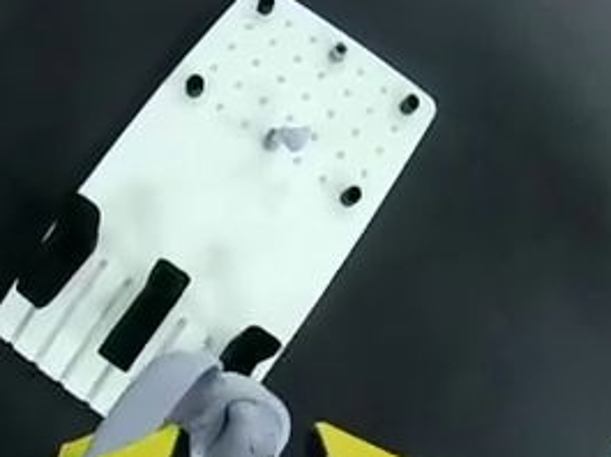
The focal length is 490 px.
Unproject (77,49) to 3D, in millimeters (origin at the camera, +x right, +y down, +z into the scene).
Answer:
(-153, -125, 291)

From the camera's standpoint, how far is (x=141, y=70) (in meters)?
0.299

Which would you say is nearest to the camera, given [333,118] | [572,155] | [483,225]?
[333,118]

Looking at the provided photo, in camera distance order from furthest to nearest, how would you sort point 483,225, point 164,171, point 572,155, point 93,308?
point 572,155, point 483,225, point 164,171, point 93,308

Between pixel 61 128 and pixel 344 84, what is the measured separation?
7.48 inches

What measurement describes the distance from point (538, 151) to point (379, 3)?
0.169 m

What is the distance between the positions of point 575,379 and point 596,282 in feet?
0.269

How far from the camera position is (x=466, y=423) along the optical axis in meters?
0.317

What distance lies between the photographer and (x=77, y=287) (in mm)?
267

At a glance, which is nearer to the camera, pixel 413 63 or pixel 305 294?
pixel 305 294

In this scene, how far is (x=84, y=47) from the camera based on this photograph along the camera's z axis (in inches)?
11.50

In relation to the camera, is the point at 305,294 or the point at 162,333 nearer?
the point at 162,333

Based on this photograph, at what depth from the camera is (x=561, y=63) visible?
0.379 m

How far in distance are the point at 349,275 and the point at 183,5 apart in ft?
0.714

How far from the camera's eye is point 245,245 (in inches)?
11.52

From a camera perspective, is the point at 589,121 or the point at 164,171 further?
the point at 589,121

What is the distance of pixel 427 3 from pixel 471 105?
0.090 meters

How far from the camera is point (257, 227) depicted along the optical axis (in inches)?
11.63

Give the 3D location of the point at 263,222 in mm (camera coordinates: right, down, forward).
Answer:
(-25, -4, 297)

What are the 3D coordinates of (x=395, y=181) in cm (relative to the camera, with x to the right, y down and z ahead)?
(6.1, -3.2, 32.5)

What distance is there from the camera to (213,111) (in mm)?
299

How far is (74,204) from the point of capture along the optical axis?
24.1cm

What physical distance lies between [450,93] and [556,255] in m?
0.150
